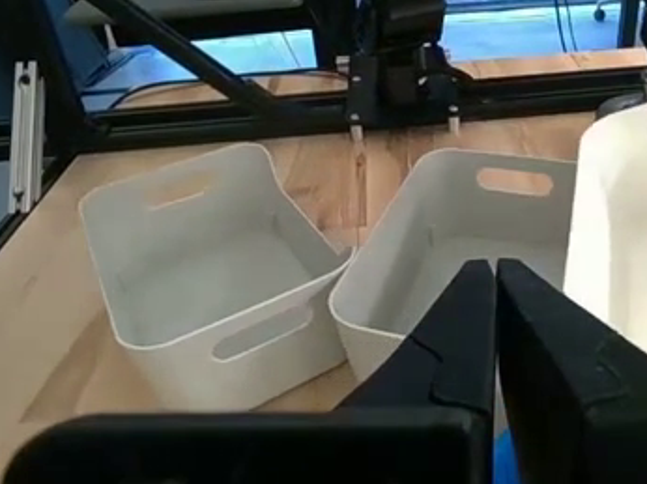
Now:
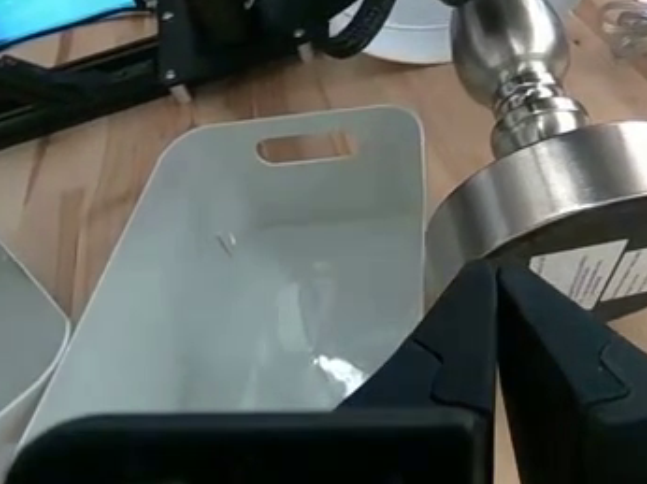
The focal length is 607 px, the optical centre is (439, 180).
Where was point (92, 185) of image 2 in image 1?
[284, 178]
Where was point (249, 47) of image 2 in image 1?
[414, 111]
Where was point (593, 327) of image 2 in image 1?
on the gripper
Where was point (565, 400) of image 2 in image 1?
on the gripper
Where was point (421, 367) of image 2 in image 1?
on the gripper
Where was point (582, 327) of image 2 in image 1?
on the gripper
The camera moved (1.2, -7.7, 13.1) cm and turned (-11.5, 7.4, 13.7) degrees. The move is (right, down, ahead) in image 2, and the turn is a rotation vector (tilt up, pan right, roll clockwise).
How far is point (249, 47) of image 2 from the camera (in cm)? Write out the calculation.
Same point in image 1: (414, 111)
Lens distortion: small
Corrected for the turn = (414, 111) rotated by (11.5, -7.4, -13.7) degrees = (300, 0)
Disparity in x = 300 - 249 = 51 px
Pixels from centre = 300 - 439 = -139 px
Depth = (focal length * move right - pixels from centre * move ahead) / disparity = (607 * 1.2 - (-139) * 13.1) / 51 = (728.4 - (-1820.9)) / 51 = 2549.3 / 51 = 50.0 cm
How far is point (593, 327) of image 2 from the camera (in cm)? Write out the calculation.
Same point in image 1: it moves with the camera, so can't triangulate
Estimated depth ≈ 7.6 cm
